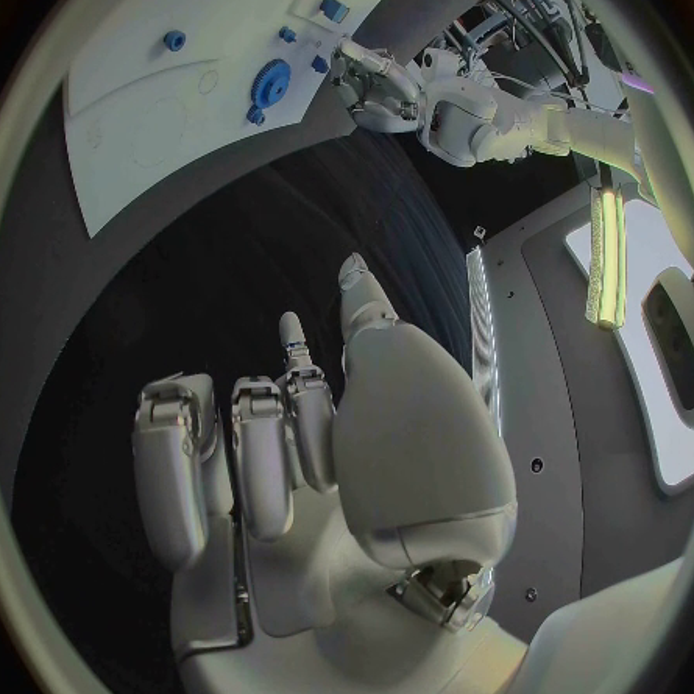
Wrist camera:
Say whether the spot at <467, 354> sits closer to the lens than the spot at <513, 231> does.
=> yes
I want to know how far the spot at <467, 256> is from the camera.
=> Roughly 238 centimetres from the viewpoint.
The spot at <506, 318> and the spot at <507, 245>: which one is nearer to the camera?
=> the spot at <506, 318>
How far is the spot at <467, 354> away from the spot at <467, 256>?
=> 141 centimetres or so.
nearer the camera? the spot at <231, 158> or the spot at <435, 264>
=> The spot at <231, 158> sits closer.
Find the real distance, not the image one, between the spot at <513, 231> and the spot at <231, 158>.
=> Just about 281 centimetres.
